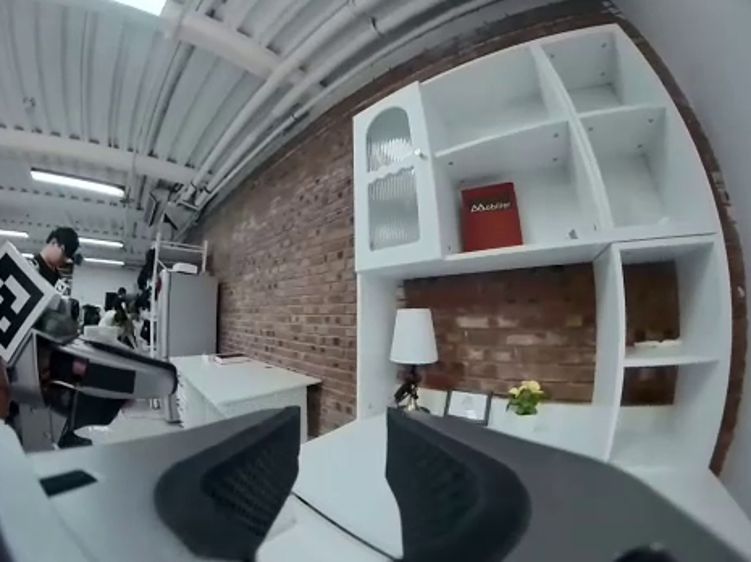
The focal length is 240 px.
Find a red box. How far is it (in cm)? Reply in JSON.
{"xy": [491, 223], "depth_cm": 68.3}
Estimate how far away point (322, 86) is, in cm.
135.8
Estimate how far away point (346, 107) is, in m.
1.40
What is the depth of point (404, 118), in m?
0.71
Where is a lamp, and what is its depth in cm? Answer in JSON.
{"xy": [412, 349], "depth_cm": 73.9}
